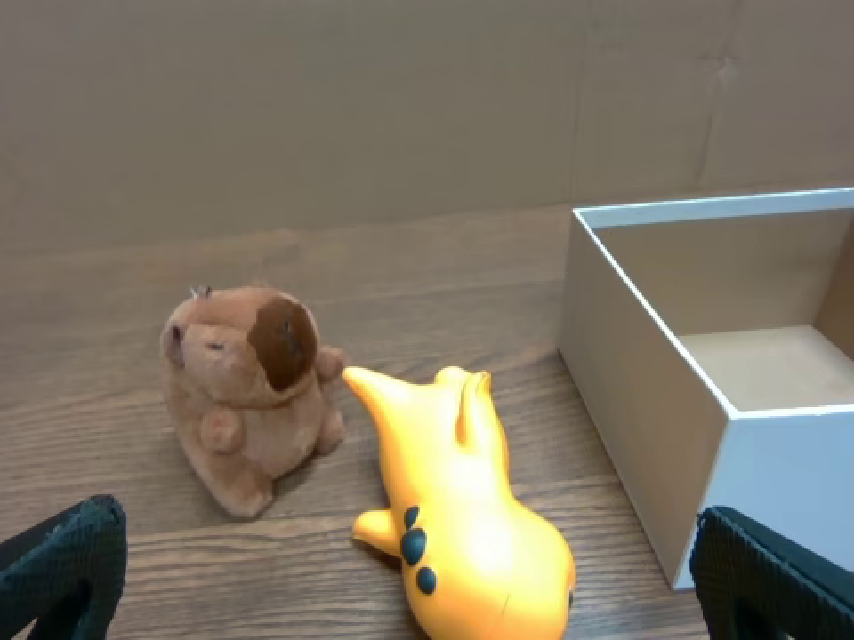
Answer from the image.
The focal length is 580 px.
Aligning the TCP with the brown plush toy near (253,370) requires a shift to the left.
Lining the jaws up with the yellow toy near (486,553) requires a translation of 0.03 metres right and 0.09 metres down.
The along-axis distance from the fingertips to the brown plush toy near (253,370) works out to 0.15 metres.
